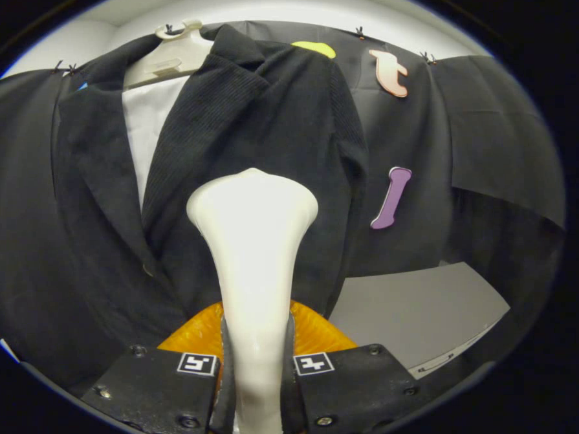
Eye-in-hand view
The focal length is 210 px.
Which one is less deep in the scene, the white garment steamer at column 253, row 240 or the dark jacket at column 255, row 123?
=> the white garment steamer
how far away is the surface at column 400, row 178 from the camera in this shot
Measure in inches. No need to be exact. Write numbers in words.
=> thirty inches
need distance the dark jacket at column 255, row 123 to the white garment steamer at column 253, row 240
Measure in inches. No need to be exact. Write numbers in words.
=> five inches
